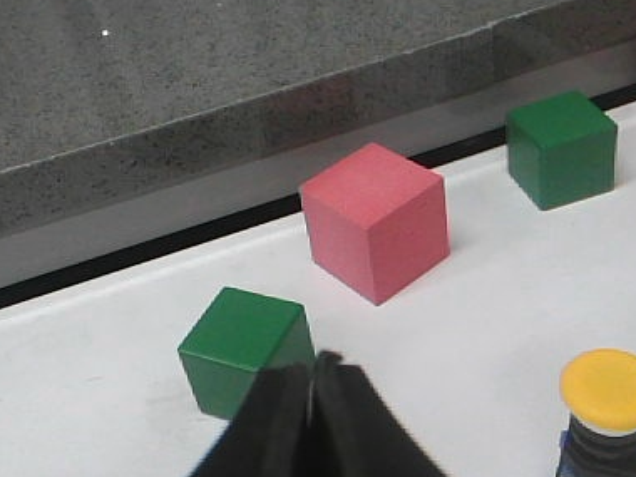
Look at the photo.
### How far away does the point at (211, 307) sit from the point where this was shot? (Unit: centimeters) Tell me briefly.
The point at (211, 307) sits 43.0 cm from the camera.

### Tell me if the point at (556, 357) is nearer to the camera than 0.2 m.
No.

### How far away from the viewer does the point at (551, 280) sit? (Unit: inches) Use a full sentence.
The range from the camera to the point at (551, 280) is 18.7 in.

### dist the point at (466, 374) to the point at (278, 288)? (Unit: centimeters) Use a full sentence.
A straight line from the point at (466, 374) to the point at (278, 288) would be 13.2 cm long.

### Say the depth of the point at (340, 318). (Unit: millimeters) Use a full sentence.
Along the camera's viewing axis, the point at (340, 318) is 479 mm out.

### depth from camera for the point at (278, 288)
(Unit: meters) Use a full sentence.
From where the picture was taken, the point at (278, 288) is about 0.507 m away.

